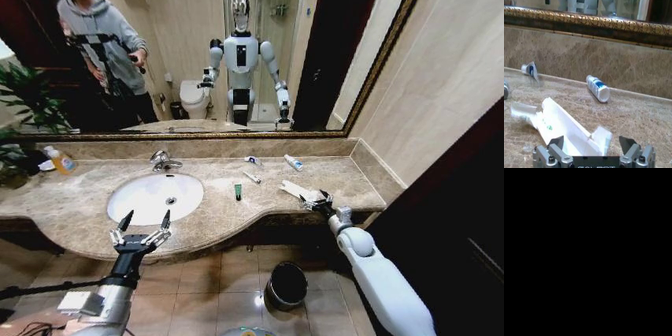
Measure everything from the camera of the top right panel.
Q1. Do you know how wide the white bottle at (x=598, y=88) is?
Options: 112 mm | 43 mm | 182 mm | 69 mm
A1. 43 mm

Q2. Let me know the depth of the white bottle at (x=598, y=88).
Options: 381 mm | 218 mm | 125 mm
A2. 381 mm

